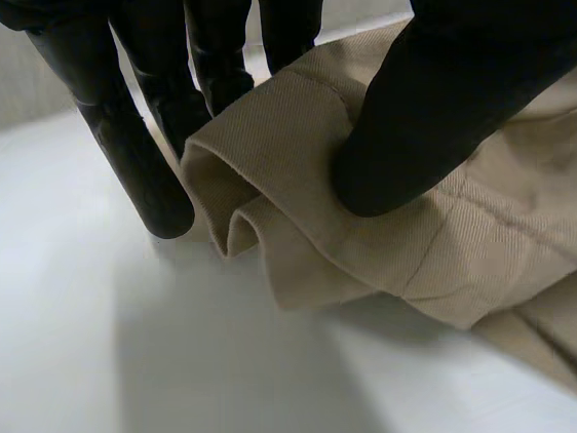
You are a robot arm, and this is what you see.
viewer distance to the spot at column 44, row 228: 36.4 cm.
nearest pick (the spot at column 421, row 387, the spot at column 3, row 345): The spot at column 421, row 387.
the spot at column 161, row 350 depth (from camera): 26.2 cm.
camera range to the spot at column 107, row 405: 23.7 cm.
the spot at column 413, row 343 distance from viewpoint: 25.7 cm.
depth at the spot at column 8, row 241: 35.4 cm.
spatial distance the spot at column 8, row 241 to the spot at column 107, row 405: 20.8 cm.
